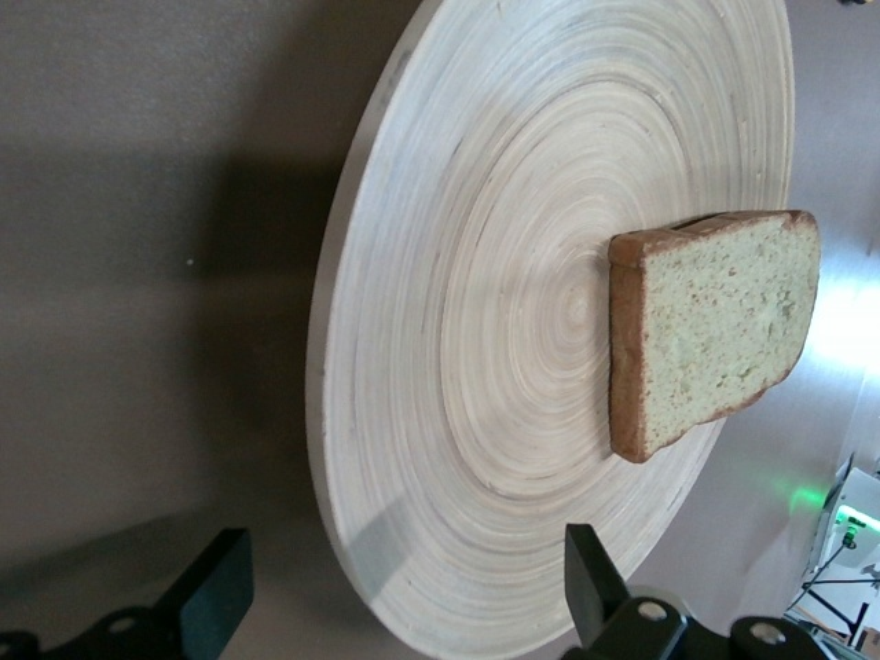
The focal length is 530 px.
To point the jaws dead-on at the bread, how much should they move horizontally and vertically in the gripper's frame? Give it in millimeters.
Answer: Right 144 millimetres, then up 74 millimetres
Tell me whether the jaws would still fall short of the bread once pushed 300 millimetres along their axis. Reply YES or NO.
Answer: NO
